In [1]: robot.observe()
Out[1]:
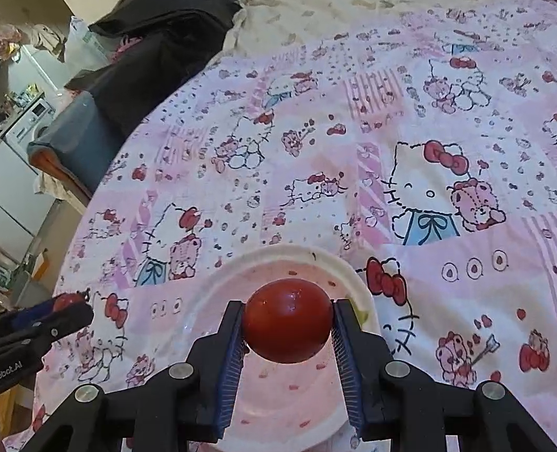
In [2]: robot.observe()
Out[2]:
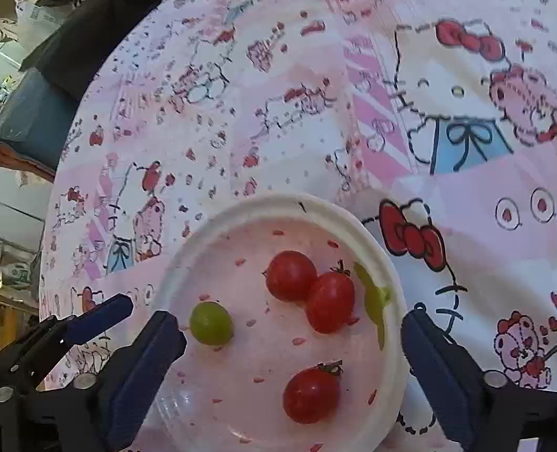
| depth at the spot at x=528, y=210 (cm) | 12.9 |
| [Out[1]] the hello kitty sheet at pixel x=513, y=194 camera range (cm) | 24.0 |
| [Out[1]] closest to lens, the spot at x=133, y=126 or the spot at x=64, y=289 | spot at x=64, y=289 |
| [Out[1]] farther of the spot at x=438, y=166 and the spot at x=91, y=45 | spot at x=91, y=45 |
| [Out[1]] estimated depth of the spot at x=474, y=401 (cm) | 6.1 |
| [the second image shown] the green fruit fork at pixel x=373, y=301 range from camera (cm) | 16.8 |
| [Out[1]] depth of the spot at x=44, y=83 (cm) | 219.3 |
